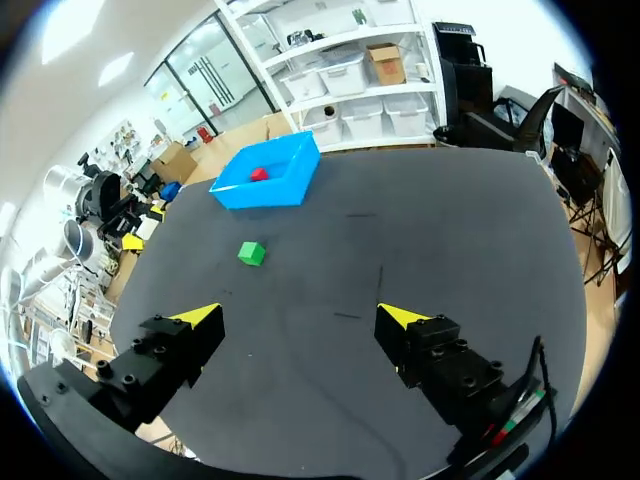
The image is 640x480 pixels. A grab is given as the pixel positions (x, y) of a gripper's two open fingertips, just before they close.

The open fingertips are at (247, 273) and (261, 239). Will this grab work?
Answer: Yes

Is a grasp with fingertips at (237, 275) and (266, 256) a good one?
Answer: No

